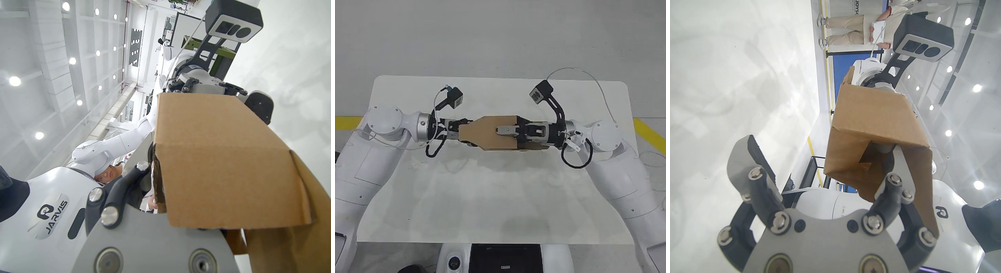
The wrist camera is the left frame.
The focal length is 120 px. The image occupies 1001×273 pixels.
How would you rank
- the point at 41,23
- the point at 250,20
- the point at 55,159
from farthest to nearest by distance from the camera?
the point at 55,159 > the point at 41,23 > the point at 250,20

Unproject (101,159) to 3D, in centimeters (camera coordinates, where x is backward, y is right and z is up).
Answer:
(-50.6, -26.2, -13.6)

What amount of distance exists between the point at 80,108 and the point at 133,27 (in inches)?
169.24

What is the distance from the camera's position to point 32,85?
3.221 meters

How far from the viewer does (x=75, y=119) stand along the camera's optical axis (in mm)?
4715

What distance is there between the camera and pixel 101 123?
5.720 metres

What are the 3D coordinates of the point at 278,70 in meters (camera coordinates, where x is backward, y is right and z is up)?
(-0.262, 0.265, 0.129)

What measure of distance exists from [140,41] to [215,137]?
6.919 meters

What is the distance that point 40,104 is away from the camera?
139.42 inches

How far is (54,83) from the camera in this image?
12.128ft

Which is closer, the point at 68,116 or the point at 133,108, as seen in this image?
the point at 68,116

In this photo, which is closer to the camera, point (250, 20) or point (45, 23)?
point (250, 20)

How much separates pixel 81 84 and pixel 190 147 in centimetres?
554.4

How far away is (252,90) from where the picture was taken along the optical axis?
1.103 ft

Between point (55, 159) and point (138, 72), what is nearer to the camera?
point (55, 159)

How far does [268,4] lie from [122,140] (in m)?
0.661

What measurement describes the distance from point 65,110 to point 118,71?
323.6 centimetres

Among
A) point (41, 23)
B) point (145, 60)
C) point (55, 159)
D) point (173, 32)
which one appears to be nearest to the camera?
point (173, 32)

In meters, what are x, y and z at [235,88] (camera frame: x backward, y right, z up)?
(-0.176, 0.105, 0.057)

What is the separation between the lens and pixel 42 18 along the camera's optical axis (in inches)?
110.57

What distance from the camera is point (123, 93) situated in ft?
21.451

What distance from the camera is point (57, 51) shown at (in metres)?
3.493

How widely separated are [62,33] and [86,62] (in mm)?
1077
